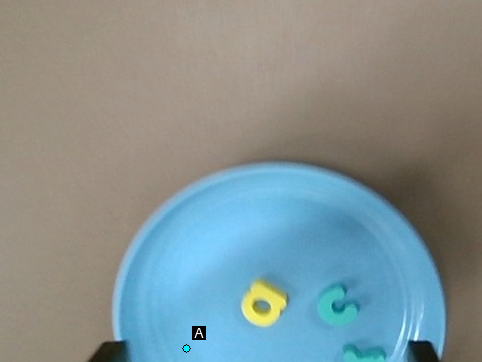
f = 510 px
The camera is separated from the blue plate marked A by 32.4 centimeters.
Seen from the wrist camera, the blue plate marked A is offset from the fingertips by 6.3 centimeters left.
